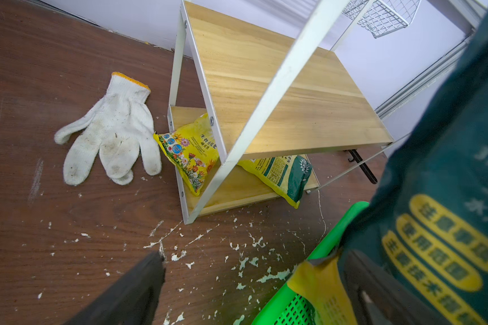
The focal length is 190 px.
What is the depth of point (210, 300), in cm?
27.0
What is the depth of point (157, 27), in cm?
45.8
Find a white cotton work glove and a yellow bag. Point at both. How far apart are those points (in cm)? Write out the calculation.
White cotton work glove: at (117, 122), depth ≈ 31.3 cm
Yellow bag: at (189, 146), depth ≈ 29.9 cm
Difference in the image plane ≈ 12.9 cm
Depth difference = 31.3 − 29.9 = 1.4 cm
Total distance = √(difference in the image plane² + depth difference²) = √(12.9² + 1.4²) = 13.0 cm
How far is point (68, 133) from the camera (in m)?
0.269
